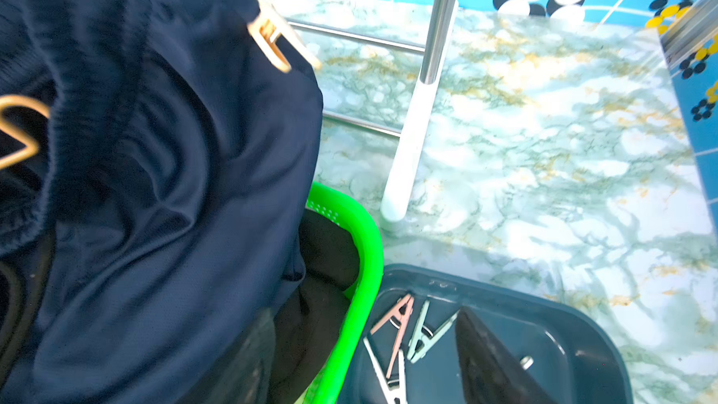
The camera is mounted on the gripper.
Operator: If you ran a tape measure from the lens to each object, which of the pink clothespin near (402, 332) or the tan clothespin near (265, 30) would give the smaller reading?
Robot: the tan clothespin
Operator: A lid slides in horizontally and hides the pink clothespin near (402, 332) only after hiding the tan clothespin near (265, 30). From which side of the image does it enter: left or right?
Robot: left
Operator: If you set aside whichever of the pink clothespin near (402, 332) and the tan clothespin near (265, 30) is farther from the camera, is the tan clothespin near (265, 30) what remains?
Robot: yes
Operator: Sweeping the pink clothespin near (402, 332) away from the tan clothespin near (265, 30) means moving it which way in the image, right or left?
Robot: right
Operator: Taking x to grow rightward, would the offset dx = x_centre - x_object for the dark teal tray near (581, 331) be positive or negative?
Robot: negative
